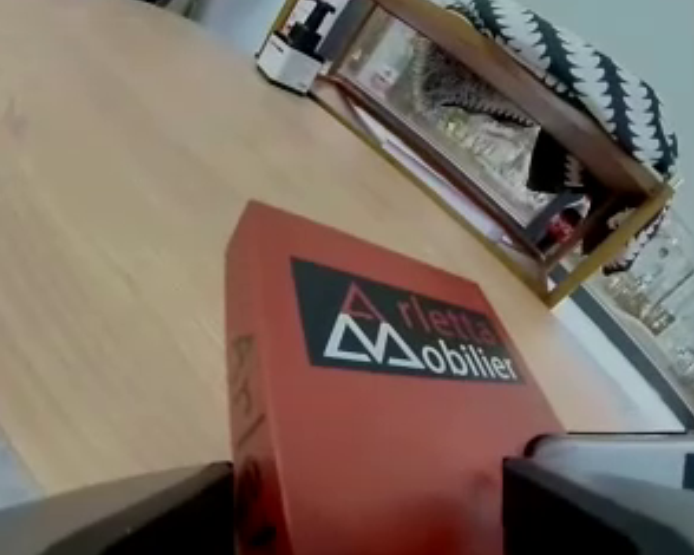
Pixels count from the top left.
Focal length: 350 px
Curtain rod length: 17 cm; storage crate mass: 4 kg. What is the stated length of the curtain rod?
It is 17 cm.
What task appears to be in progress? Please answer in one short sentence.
The gripper appears to be grasping or moving the item positioned between its jaws.
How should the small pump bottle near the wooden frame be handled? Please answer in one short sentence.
It should be gripped gently around its body and kept upright, without pressing the pump.
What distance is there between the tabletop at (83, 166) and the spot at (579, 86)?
My estimate is 47.6 centimetres.
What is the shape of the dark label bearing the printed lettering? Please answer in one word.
Rectangular
